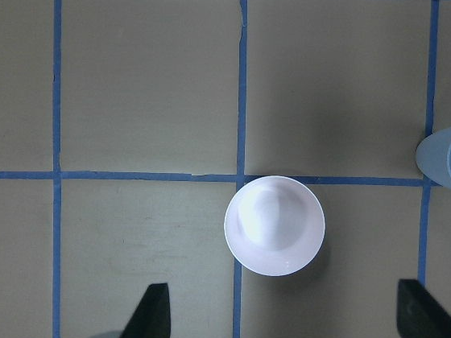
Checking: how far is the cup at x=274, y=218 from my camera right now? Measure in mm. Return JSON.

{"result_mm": 485}

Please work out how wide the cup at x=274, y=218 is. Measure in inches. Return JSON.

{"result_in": 4.7}

